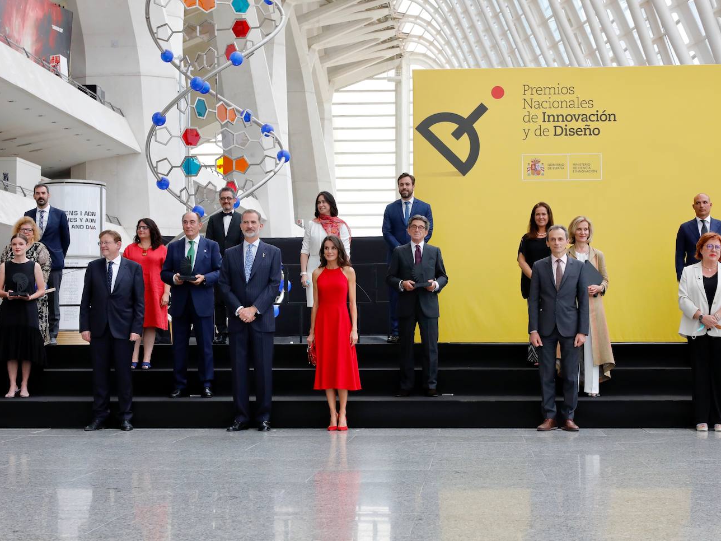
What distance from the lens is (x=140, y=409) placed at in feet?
26.1

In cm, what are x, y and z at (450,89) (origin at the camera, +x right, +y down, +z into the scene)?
(100, -201, 965)

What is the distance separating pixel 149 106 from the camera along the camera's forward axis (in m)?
20.8

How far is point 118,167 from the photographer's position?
21433 millimetres

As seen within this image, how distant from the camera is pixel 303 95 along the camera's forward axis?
39.7 metres

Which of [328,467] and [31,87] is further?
[31,87]

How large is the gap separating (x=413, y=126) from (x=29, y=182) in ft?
37.9

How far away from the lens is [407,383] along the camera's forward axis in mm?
8100

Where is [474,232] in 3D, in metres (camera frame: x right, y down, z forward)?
(1.27, -0.42, 9.63)

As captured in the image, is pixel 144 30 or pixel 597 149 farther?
pixel 144 30

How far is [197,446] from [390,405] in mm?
1905

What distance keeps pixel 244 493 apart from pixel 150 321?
166 inches

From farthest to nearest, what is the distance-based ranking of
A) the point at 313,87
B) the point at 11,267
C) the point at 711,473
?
the point at 313,87 > the point at 11,267 > the point at 711,473

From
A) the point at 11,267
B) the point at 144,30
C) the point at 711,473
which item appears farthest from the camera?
the point at 144,30

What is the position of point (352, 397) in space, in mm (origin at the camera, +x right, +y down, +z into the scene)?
(-76, 1187, 8149)

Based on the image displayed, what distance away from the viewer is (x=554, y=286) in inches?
293

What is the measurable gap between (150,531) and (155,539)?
15cm

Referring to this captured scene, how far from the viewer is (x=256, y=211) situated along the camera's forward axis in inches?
303

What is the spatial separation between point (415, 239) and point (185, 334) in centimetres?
233

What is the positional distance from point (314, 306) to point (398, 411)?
1218 millimetres

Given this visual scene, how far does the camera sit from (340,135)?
63976 millimetres

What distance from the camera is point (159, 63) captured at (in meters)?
20.7

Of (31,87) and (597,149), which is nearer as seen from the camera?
(597,149)
